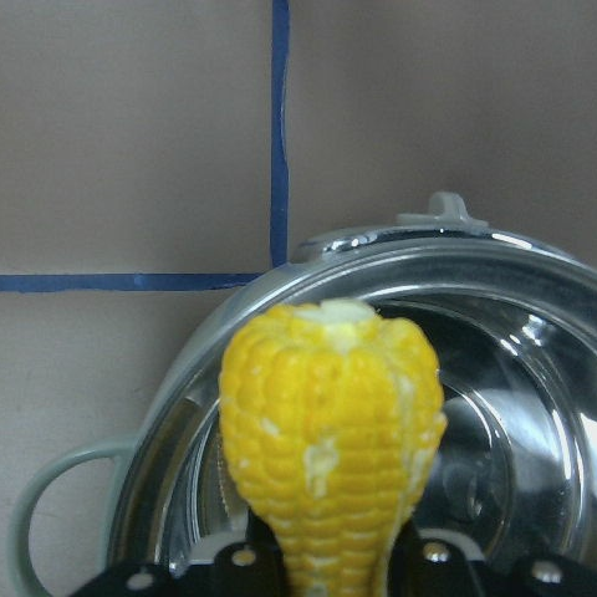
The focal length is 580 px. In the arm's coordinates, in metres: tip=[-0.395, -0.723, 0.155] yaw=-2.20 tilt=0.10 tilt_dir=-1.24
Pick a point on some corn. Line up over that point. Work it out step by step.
Corn: at (332, 419)
Going straight down, the gripper lands at: (321, 507)
Error right in the image ≈ -0.003 m
Error up in the image ≈ 0.035 m
Image right, in the arm's axes = (cos(yaw), sin(yaw)) = (cos(-2.20), sin(-2.20)) = (-0.589, -0.808)
Image up, in the arm's axes = (-sin(yaw), cos(yaw)) = (0.808, -0.589)
Move = error right × image right + error up × image up = -0.003 × (-0.589, -0.808) + 0.035 × (0.808, -0.589) = (0.030, -0.018) m
Goal = tip + move = (-0.395, -0.723) + (0.030, -0.018) = (-0.365, -0.741) m
Distance to move = √(0.030² + (-0.018)²) = 0.035 m
Already lined up (within 0.02 m)? 0.035 ≥ 0.02, so no
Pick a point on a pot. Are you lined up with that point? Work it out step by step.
Pot: at (554, 454)
Going straight down, the gripper lands at: (321, 507)
Error right in the image ≈ 0.119 m
Error up in the image ≈ -0.015 m (measured parallel to the ground, though from here the point appears above the landing spot)
Image right, in the arm's axes = (cos(yaw), sin(yaw)) = (cos(-2.20), sin(-2.20)) = (-0.589, -0.808)
Image up, in the arm's axes = (-sin(yaw), cos(yaw)) = (0.808, -0.589)
Move = error right × image right + error up × image up = 0.119 × (-0.589, -0.808) + (-0.015) × (0.808, -0.589) = (-0.082, -0.087) m
Goal = tip + move = (-0.395, -0.723) + (-0.082, -0.087) = (-0.477, -0.810) m
Distance to move = √((-0.082)² + (-0.087)²) = 0.120 m
Lined up (within 0.02 m)? 0.120 ≥ 0.02, so no
